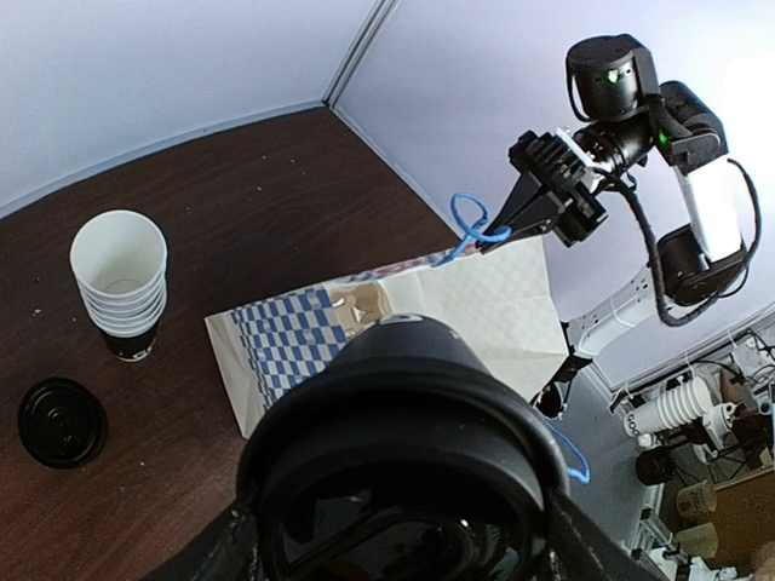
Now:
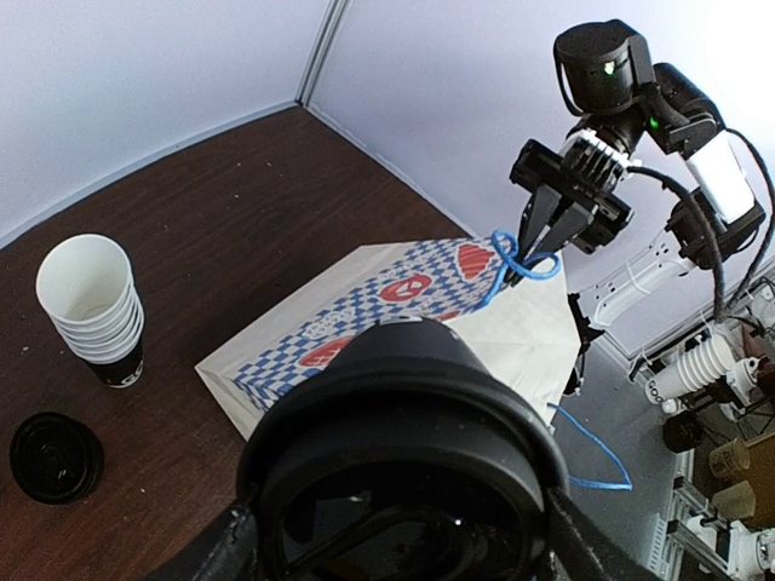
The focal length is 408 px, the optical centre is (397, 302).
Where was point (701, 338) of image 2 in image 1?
[683, 379]
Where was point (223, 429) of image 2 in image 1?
[226, 412]
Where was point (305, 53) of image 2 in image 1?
[340, 57]
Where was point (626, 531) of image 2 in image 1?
hidden
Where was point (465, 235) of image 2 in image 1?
hidden
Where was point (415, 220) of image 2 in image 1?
[425, 234]
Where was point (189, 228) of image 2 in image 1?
[211, 213]
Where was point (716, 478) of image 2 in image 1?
[681, 517]
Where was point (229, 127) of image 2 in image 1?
[257, 119]
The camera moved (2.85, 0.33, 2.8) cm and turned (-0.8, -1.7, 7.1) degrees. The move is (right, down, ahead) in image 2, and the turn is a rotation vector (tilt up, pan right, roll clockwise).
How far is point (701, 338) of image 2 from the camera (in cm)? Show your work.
In image 1: (683, 379)
Lens distortion: too large to triangulate
Depth by eye ≈ 70.8 cm
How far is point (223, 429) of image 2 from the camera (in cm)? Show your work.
In image 1: (226, 412)
Lens distortion: too large to triangulate
Depth by eye ≈ 43.7 cm
